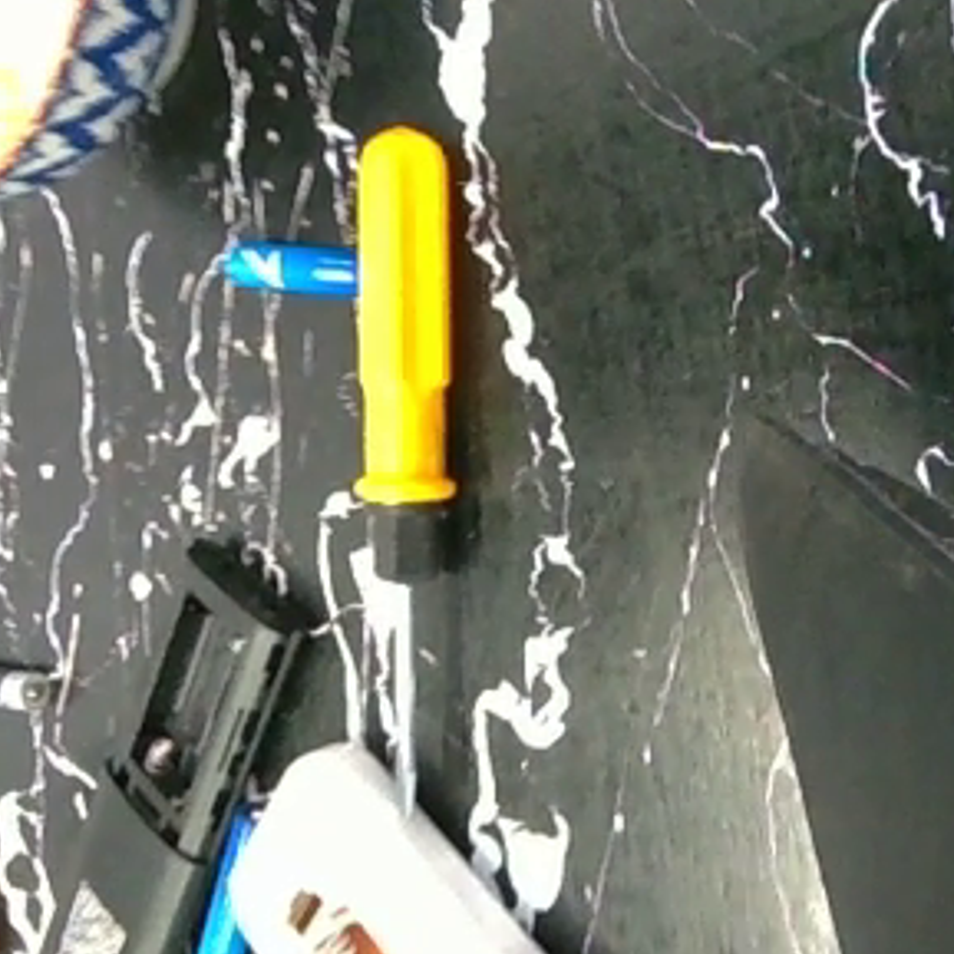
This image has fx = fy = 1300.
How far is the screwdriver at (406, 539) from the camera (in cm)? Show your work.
Real span ≈ 13.2 cm
Opposite edges: (406, 130), (406, 803)
Span in the image = 803 - 130 = 673 px
Distance from the camera = focal length × real span / span in the image = 1300 × 13.2 / 673 = 25.5 cm
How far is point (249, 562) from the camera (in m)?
0.296
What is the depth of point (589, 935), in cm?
23.3
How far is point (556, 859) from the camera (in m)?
0.239
